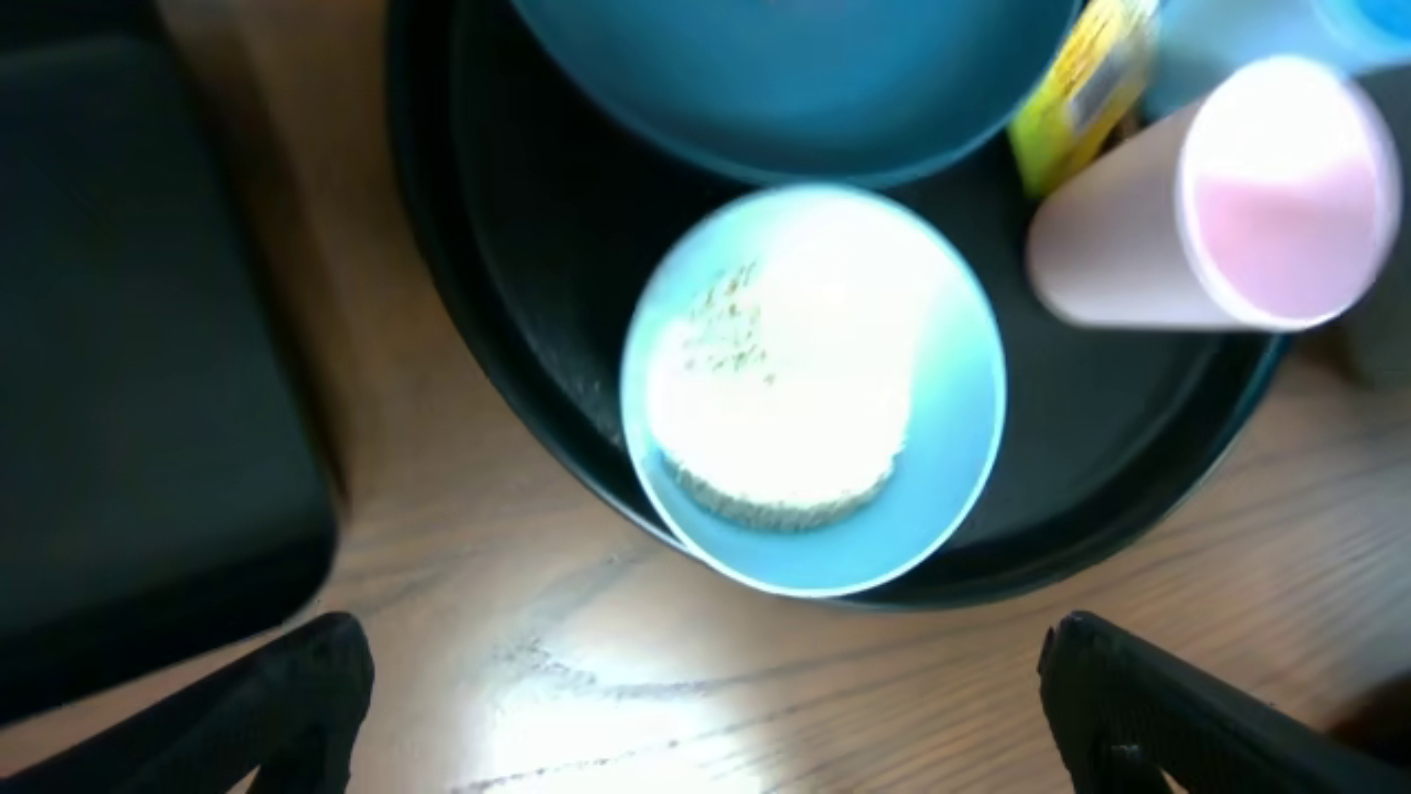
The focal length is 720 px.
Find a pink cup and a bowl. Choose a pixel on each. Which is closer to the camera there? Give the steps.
Pink cup: at (1222, 230), depth ≈ 20.5 cm
Bowl: at (830, 561), depth ≈ 22.5 cm
Comparison: 20.5 < 22.5
Closer: pink cup
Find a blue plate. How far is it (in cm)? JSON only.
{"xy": [785, 89], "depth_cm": 25.1}
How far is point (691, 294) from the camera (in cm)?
22.6
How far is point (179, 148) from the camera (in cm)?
21.0
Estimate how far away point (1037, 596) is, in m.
0.280
